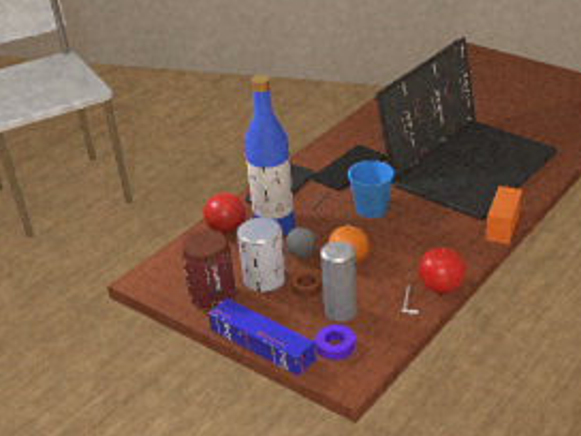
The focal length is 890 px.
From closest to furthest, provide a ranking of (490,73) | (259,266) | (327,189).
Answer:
1. (259,266)
2. (327,189)
3. (490,73)

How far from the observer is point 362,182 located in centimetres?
172.9

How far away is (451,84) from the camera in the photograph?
1867 millimetres

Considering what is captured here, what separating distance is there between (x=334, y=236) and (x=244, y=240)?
169 millimetres

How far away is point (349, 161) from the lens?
6.102 feet

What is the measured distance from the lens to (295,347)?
4.486 ft

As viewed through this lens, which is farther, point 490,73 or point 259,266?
point 490,73

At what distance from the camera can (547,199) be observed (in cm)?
171.5

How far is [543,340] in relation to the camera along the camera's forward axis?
269.5cm

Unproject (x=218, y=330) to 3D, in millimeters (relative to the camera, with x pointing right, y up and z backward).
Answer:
(-116, -182, -1455)

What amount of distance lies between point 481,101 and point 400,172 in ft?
1.286

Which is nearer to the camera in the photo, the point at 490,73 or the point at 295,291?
the point at 295,291

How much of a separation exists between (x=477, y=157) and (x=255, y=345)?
697 mm

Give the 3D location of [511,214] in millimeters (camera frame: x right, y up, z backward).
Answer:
(399, 7, -1589)

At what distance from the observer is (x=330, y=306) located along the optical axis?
4.750 feet

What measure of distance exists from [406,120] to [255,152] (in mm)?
359

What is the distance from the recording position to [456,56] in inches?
73.31

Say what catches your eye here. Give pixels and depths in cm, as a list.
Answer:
- bottle (268, 161): 158.1 cm
- phone (338, 167): 184.2 cm
- laptop (451, 137): 190.2 cm
- can (338, 281): 140.9 cm
